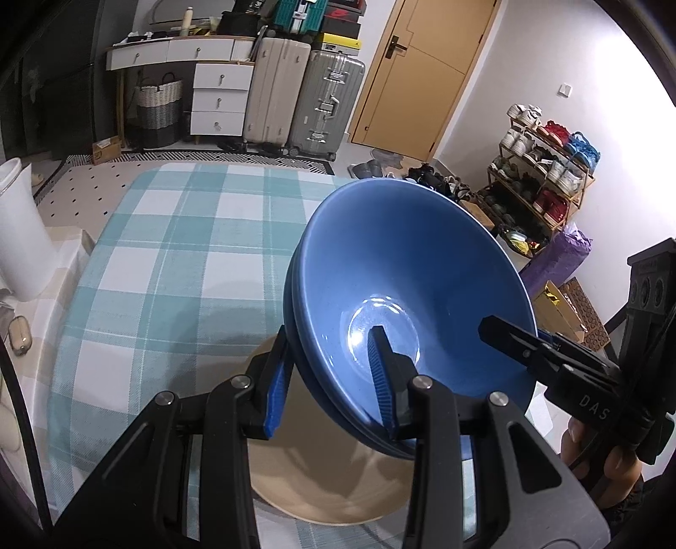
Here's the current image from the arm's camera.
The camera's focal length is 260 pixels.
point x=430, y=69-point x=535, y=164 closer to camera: point x=535, y=164
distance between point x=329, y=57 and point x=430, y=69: 131 cm
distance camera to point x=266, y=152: 183 cm
